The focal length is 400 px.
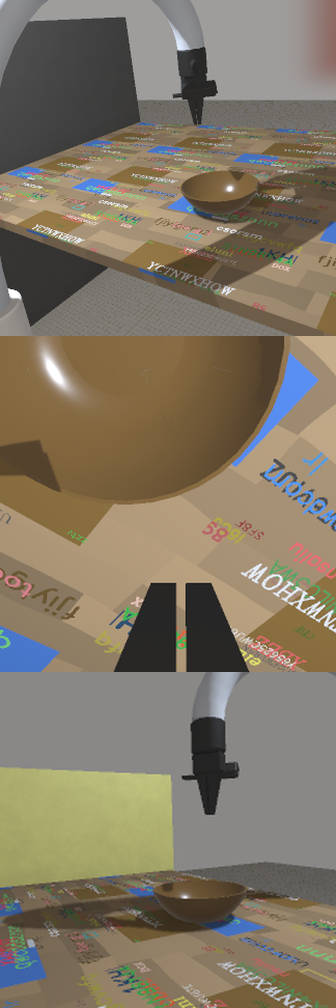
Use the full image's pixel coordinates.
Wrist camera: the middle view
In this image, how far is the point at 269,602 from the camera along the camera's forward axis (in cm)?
37.7

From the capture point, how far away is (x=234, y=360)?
0.239 metres

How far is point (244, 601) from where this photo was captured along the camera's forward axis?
1.235 feet

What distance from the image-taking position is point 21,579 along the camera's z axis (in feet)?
1.203

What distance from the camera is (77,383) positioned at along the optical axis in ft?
0.874

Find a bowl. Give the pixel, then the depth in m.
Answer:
(112, 377), 0.265 m

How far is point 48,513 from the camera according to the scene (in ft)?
1.074

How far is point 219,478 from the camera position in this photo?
12.09 inches

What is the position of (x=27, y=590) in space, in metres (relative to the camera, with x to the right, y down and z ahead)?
(-0.130, 0.080, 0.374)

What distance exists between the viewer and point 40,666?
0.434 metres

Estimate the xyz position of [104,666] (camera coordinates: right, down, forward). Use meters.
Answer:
(-0.069, 0.176, 0.432)
